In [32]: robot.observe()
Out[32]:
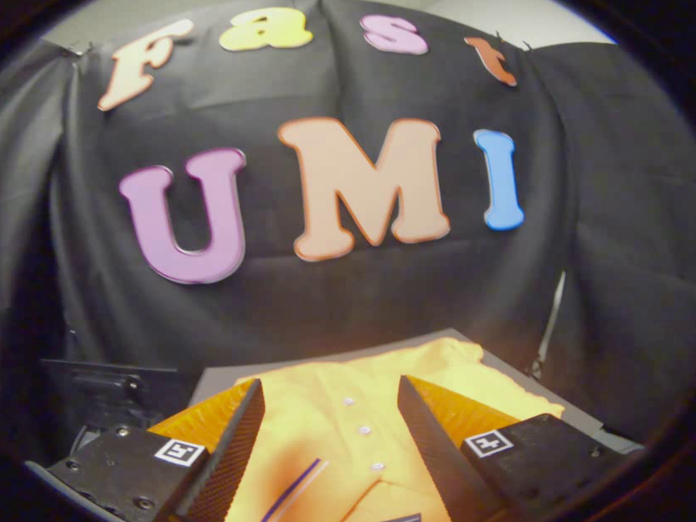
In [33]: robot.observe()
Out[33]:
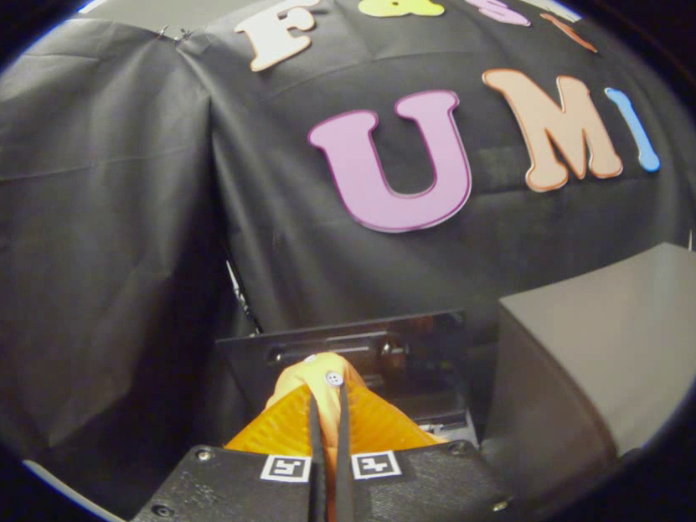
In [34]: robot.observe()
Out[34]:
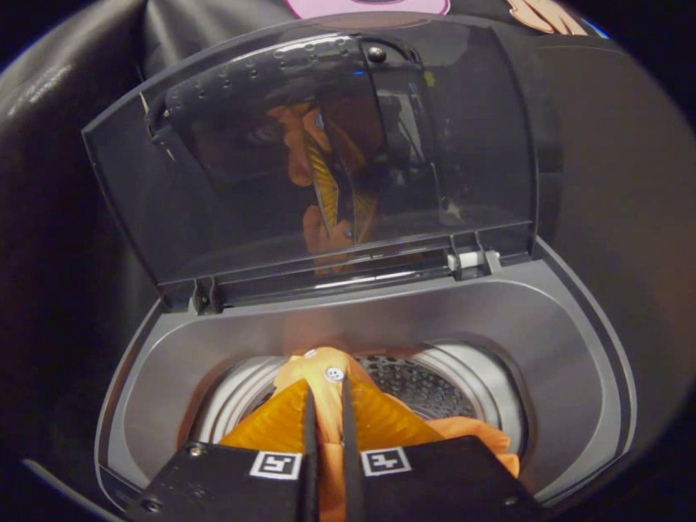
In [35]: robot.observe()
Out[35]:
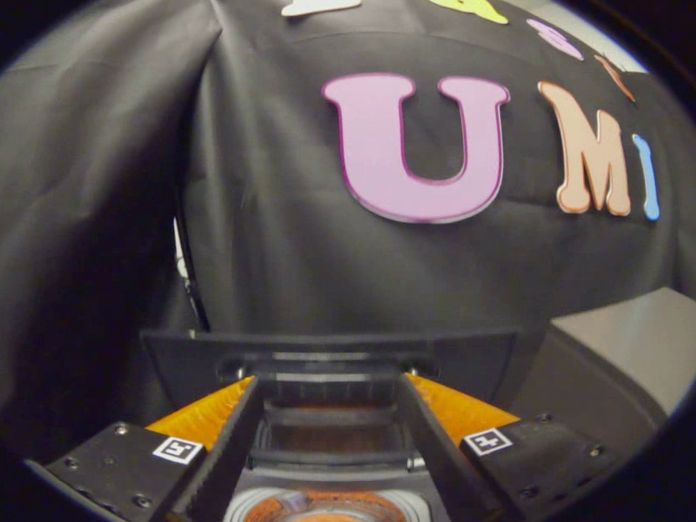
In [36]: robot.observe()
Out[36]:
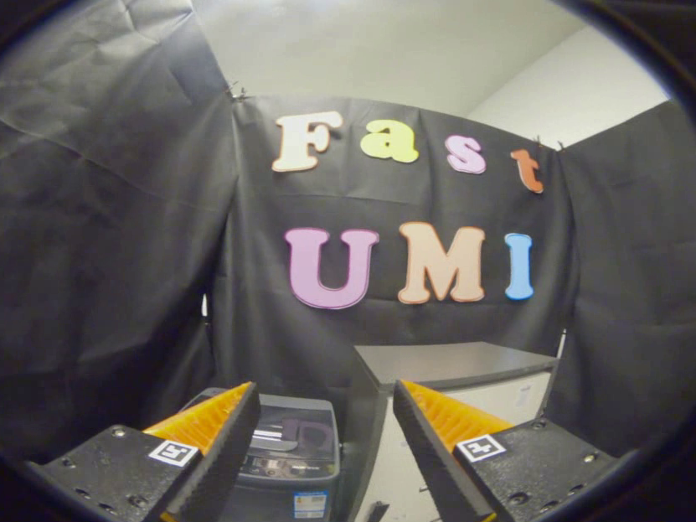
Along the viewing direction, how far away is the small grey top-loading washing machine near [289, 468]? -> about 13.0 in
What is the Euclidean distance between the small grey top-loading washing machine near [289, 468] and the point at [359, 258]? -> about 27.6 in
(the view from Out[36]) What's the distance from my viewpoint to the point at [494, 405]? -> about 14.1 in
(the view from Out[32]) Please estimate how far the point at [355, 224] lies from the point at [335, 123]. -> about 9.1 in
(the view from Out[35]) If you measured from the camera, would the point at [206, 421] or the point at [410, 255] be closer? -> the point at [206, 421]
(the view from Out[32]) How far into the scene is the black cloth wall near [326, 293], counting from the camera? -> about 21.9 in
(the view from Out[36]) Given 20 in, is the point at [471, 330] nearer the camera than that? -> no
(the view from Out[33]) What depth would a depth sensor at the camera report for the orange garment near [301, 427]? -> about 3.3 in
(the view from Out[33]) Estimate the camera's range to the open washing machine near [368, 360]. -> about 12.5 in
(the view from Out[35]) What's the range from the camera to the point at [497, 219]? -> about 16.1 in
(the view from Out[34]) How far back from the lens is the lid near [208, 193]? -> about 7.4 in
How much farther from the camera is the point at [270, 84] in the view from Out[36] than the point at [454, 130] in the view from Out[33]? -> 51.0 in
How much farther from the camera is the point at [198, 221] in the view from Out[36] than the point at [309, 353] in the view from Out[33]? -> 13.5 in
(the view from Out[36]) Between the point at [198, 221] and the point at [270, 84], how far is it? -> about 73.5 in
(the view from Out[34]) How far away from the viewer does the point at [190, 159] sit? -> about 6.6 in
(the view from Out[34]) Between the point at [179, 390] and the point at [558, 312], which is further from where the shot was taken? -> the point at [179, 390]
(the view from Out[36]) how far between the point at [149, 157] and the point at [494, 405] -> about 34.7 in
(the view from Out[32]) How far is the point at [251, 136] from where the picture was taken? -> about 17.9 in
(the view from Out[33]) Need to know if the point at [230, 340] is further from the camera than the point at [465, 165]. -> no
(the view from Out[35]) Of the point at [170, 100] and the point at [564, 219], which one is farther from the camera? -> the point at [564, 219]
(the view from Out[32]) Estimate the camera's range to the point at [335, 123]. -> about 18.1 in
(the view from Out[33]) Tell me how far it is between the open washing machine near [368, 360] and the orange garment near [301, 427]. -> about 9.7 in
